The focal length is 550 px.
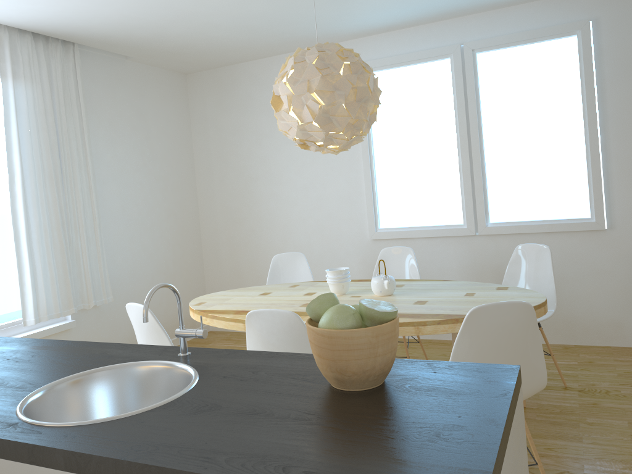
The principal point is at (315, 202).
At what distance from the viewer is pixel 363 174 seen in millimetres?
4940

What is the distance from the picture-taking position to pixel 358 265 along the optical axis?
5.01 metres

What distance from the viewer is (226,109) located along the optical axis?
5521 millimetres

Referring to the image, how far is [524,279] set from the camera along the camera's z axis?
3.67m

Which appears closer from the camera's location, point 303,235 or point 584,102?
point 584,102

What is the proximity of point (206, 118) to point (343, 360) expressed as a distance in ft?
15.8

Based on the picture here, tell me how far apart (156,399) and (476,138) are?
11.9 ft

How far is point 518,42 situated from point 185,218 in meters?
3.47

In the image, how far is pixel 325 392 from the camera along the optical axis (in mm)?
1155

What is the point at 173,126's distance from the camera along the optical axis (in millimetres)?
5465

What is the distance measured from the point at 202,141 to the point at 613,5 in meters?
3.84

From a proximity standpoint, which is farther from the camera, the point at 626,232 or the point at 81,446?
the point at 626,232

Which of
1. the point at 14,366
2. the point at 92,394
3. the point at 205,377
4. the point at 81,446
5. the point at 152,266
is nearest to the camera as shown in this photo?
the point at 81,446

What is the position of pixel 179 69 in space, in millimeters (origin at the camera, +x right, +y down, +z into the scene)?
(-1366, -1330, 5458)

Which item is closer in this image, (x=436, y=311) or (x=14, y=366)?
(x=14, y=366)

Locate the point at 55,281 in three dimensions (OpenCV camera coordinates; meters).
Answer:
(-1.89, 0.57, 3.96)

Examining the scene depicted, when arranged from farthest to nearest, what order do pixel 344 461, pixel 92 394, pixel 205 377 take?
pixel 92 394
pixel 205 377
pixel 344 461

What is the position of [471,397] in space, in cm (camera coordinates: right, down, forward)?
(30, 38, 107)

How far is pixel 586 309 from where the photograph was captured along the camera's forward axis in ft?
13.9

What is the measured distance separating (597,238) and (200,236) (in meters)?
3.70

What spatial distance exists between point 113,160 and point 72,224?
75 cm

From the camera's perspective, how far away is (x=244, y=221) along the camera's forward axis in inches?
217

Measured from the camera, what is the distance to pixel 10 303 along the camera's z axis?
12.7ft
